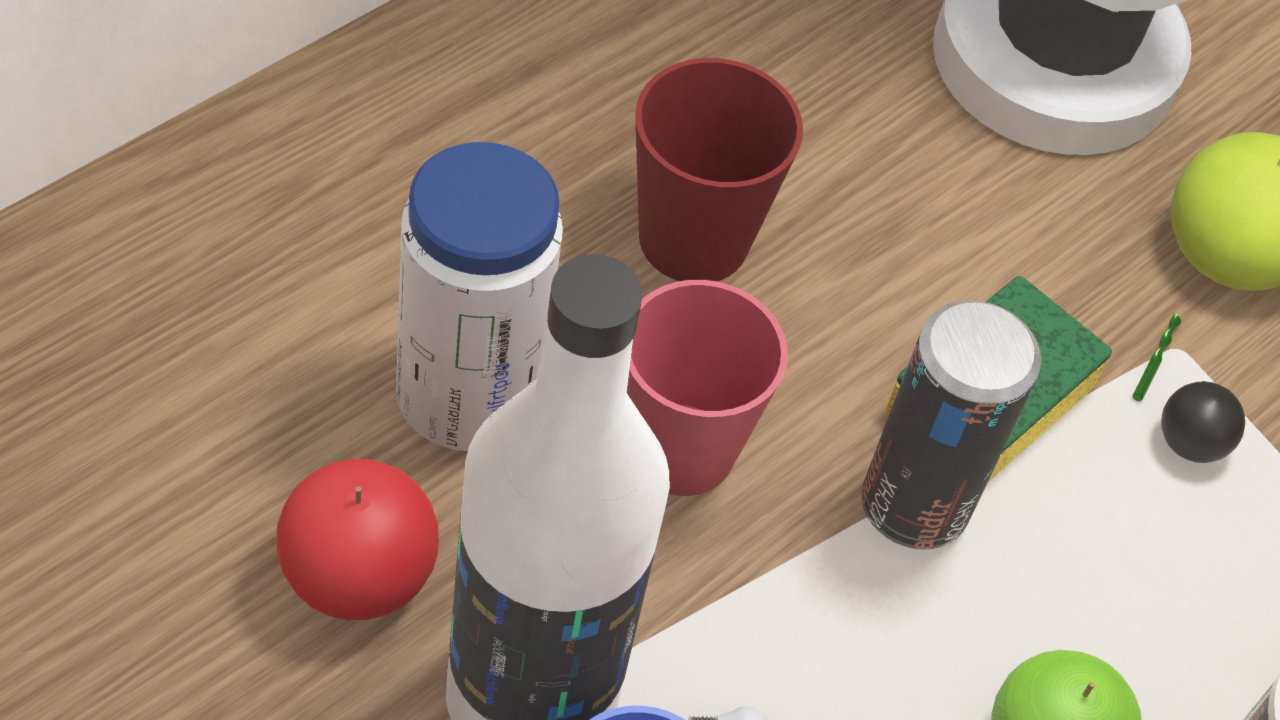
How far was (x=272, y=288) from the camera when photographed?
1050 mm

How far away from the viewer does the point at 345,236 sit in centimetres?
107.3

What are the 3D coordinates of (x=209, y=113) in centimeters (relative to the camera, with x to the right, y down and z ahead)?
(-22.3, -12.8, 110.8)

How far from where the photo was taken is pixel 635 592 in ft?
2.68

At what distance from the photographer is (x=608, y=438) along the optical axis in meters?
0.74

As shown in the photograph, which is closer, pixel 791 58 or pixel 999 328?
pixel 999 328

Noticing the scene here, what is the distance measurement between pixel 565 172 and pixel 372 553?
0.28 m

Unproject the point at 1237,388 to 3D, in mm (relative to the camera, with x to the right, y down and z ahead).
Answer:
(302, 14, 1082)

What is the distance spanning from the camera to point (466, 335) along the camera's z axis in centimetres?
92.5

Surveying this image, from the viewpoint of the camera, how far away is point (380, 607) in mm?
921

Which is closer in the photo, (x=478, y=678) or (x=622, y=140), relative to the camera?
(x=478, y=678)

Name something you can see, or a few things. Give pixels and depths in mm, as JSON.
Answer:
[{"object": "cup", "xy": [703, 370], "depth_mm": 1014}, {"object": "can", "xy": [949, 423], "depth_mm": 916}]

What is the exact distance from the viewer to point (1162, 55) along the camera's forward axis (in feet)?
3.81

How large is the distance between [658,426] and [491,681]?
153mm

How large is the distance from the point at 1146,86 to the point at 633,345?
35.5 cm

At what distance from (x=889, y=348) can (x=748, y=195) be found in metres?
0.12

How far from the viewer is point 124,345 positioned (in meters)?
1.02

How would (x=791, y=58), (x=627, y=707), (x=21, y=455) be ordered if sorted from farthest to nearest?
(x=791, y=58), (x=21, y=455), (x=627, y=707)
